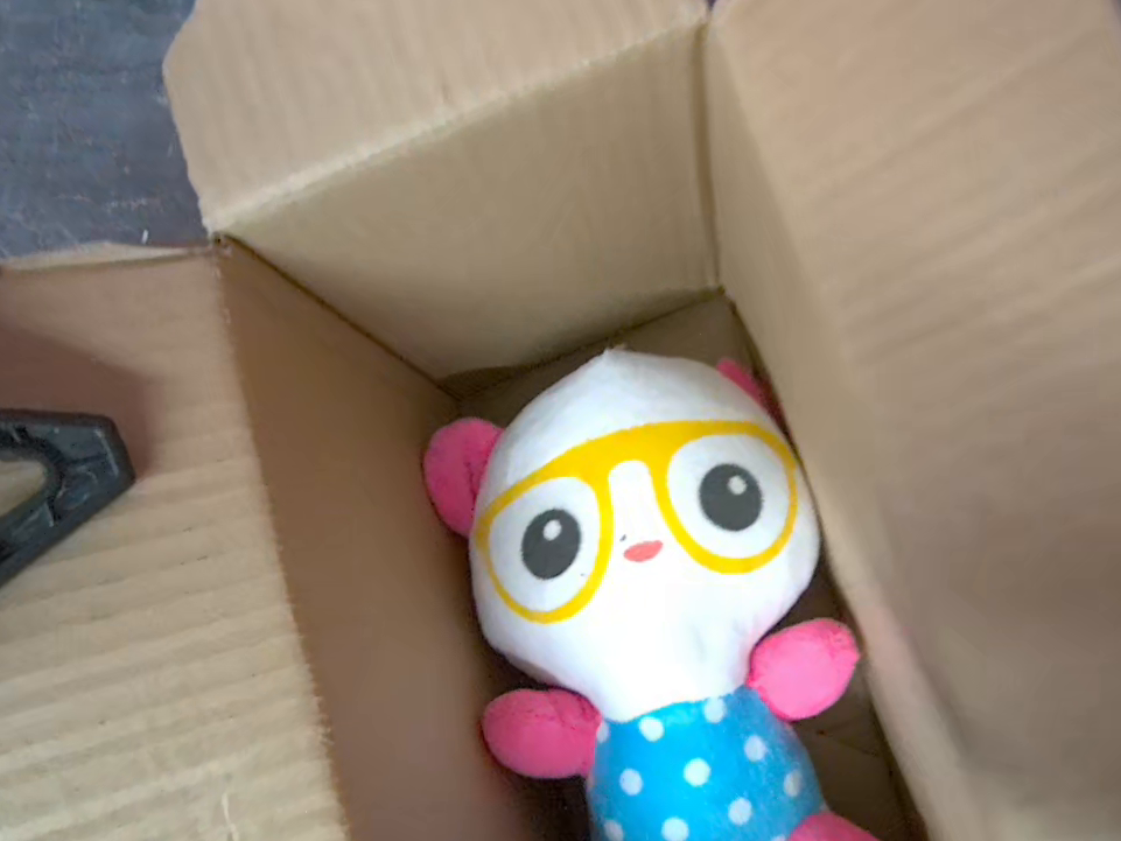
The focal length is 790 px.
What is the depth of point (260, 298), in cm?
19.9
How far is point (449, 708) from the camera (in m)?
0.236
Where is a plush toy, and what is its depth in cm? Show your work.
Location: (631, 510)
Endpoints: (483, 732), (837, 621)
Size in pixels = √((837 − 483)² + (732 − 621)²) = 371 px
Real size ≈ 11.6 cm
Distance = focal length × real size ÷ size in pixels = 790 × 11.6 ÷ 371 = 24.7 cm
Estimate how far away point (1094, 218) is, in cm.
14.0
